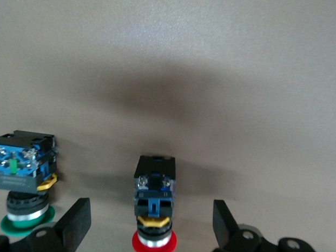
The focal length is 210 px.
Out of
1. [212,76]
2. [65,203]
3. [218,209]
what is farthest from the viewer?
[65,203]

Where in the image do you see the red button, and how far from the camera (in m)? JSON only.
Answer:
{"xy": [153, 214], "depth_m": 0.151}

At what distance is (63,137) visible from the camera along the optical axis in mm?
172

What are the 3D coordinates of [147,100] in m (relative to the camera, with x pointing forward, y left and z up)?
(0.160, 0.015, 0.019)

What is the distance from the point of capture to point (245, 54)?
14.8 cm

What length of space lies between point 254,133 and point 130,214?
13.4 cm

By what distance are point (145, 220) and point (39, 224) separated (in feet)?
0.306

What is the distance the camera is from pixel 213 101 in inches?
6.26

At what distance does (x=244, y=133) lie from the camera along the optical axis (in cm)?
16.7

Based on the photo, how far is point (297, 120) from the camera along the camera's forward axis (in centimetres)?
16.2

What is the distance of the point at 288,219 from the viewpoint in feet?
0.631

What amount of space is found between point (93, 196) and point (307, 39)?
0.211m

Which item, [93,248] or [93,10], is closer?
[93,10]

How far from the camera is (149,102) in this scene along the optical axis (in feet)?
0.528

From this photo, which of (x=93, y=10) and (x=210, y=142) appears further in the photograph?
(x=210, y=142)

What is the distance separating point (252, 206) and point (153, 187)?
0.335 ft

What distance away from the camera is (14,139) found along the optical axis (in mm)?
154

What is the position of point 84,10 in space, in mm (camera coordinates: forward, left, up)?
(141, 57, 78)
